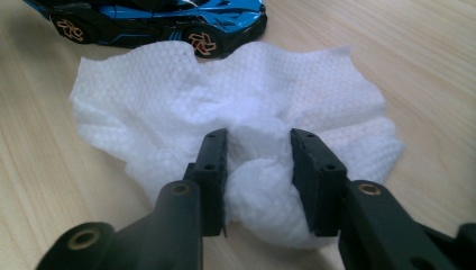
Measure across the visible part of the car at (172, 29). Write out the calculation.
True span ≈ 13.6 cm
Edges: (57, 29), (264, 29)
Apparent span = 264 - 57 = 207 px
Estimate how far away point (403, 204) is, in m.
0.102
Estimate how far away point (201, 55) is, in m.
0.153
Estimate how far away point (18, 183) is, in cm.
11.6
